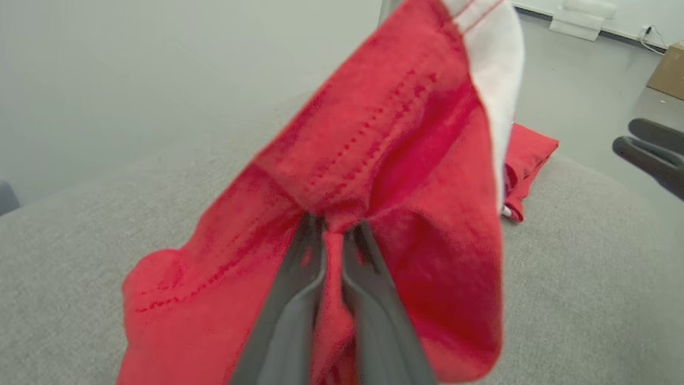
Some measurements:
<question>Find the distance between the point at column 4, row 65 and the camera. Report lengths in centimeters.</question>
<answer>Around 42.0 centimeters.</answer>
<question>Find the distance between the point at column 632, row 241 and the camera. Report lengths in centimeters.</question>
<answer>Around 38.5 centimeters.</answer>
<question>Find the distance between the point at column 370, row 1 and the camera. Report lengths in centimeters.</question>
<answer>Around 97.8 centimeters.</answer>
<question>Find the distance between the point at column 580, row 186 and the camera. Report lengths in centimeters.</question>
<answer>Around 45.1 centimeters.</answer>
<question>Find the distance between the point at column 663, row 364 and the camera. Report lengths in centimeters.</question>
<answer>Around 27.6 centimeters.</answer>
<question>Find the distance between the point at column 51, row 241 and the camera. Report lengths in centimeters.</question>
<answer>Around 24.3 centimeters.</answer>
